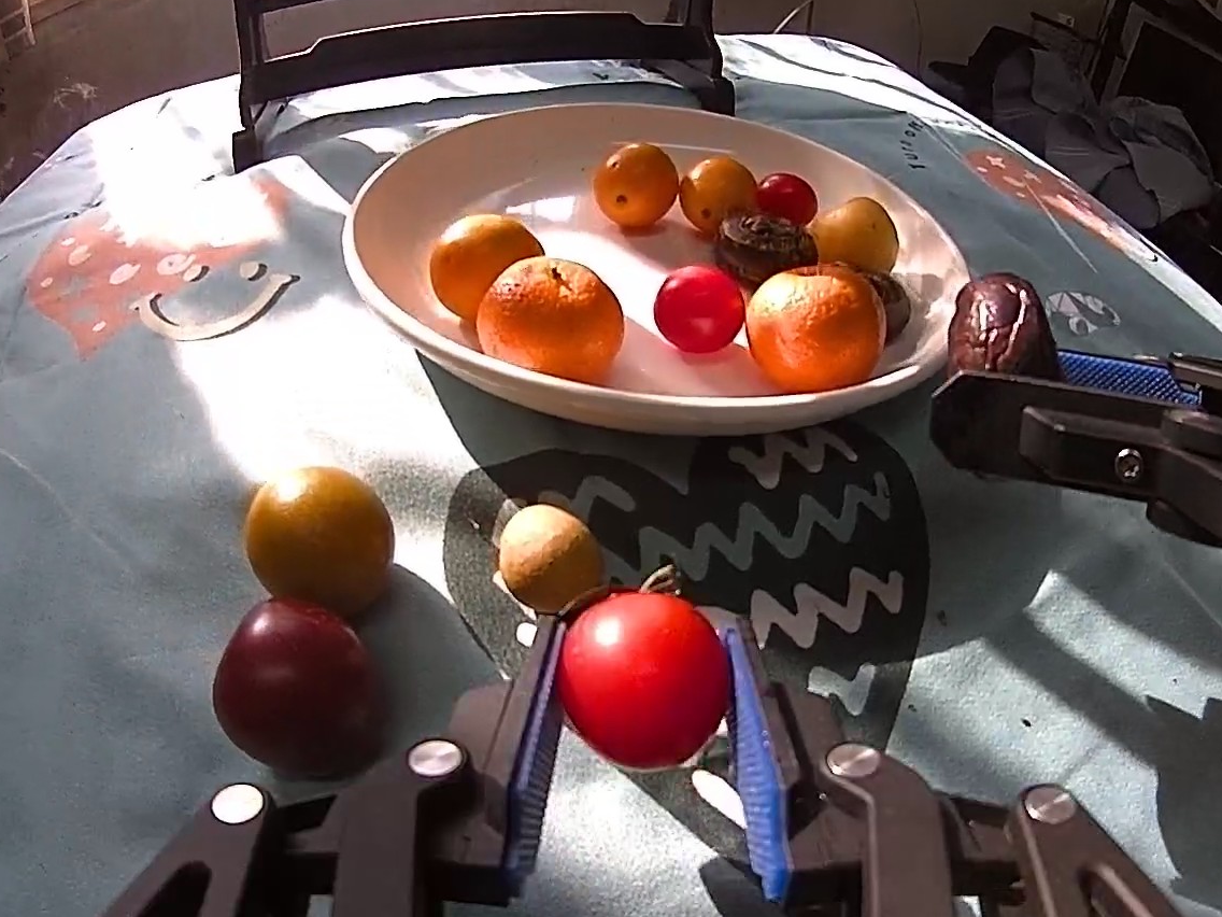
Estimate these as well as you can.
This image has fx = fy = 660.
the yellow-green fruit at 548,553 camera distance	154 millimeters
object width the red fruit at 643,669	29 millimeters
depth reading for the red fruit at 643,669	101 millimeters
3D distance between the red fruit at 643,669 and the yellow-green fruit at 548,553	59 millimeters
